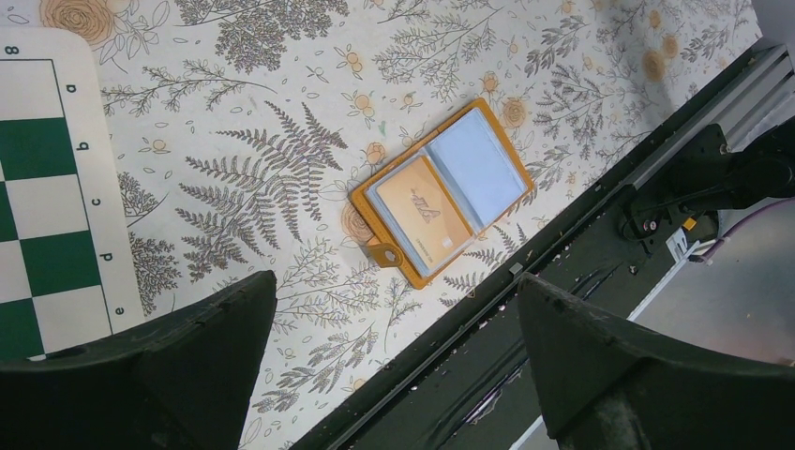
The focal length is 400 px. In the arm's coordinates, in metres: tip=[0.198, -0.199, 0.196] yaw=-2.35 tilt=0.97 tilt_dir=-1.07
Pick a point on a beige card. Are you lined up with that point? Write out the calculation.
Beige card: pixel (415, 197)
Spot straight below the gripper: (305, 261)
Gap right in the picture ≈ 0.089 m
Gap up in the picture ≈ 0.054 m
Picture right, in the arm's axes = (cos(yaw), sin(yaw)) = (cos(-2.35), sin(-2.35)) = (-0.703, -0.711)
Picture up, in the arm's axes = (-sin(yaw), cos(yaw)) = (0.711, -0.703)
Move = gap right · picture right + gap up · picture up = 0.089 · (-0.703, -0.711) + 0.054 · (0.711, -0.703) = (-0.024, -0.101) m
Goal = tip + move = (0.198, -0.199) + (-0.024, -0.101) = (0.174, -0.300) m
Distance to move = √((-0.024)² + (-0.101)²) = 0.104 m
Lined up (within 0.02 m)? 0.104 ≥ 0.02, so no
